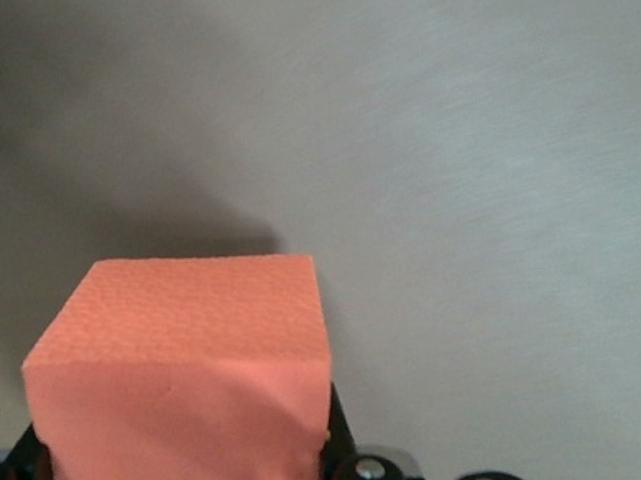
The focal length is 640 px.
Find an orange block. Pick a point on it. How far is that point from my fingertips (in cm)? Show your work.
Where the fingertips would meet: pixel (195, 408), depth ~ 16.4 cm
Orange block: pixel (179, 372), depth ~ 11.8 cm
Ahead = object depth - fingertip depth = 11.8 - 16.4 = -4.6 cm
Right of the fingertips ~ 0.0 cm
Down from the fingertips ~ -2.3 cm
Total distance = sqrt(ahead**2 + right**2 + down**2) = sqrt((-4.6)**2 + 0.0**2 + (-2.3)**2) = 5.1 cm
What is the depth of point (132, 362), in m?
0.118
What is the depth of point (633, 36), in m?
0.180
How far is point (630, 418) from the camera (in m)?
0.199
